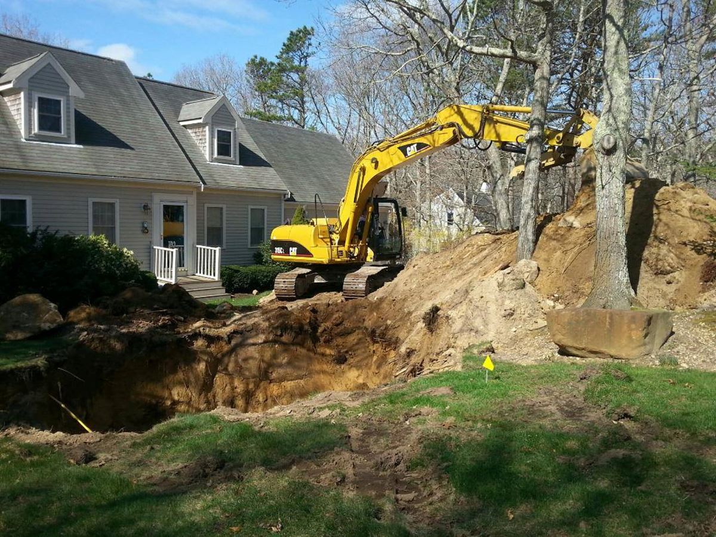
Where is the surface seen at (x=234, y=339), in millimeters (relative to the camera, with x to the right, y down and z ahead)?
(-2434, 1408, 13078)

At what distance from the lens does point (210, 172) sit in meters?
22.0

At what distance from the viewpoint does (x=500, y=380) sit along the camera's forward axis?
28.0 ft

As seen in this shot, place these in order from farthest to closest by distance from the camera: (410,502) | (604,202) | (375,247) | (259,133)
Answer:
(259,133)
(375,247)
(604,202)
(410,502)

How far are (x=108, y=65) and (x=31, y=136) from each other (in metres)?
5.91

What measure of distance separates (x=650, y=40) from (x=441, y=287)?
11.4 metres

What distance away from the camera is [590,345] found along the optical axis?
9273 millimetres

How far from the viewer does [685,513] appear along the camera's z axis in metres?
4.95

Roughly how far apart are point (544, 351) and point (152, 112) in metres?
16.6

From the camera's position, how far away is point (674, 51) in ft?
76.3

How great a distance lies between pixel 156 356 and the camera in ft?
39.8

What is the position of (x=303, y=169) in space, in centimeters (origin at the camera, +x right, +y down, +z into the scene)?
(-225, -408, 2734)

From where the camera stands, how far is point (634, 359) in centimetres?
895

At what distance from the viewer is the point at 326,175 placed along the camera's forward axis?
2823 centimetres

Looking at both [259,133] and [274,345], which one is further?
[259,133]

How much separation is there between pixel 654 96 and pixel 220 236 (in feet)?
47.0

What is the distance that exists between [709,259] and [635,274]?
3.97 feet

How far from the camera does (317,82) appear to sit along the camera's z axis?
45875 millimetres

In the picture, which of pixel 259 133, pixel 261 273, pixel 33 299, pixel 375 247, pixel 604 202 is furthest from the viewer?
pixel 259 133

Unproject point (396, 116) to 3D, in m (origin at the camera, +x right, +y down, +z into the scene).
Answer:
(2.07, -8.15, 35.53)

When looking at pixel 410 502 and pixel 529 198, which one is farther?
pixel 529 198

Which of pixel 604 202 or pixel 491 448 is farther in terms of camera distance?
pixel 604 202

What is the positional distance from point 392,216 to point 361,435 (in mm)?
12398
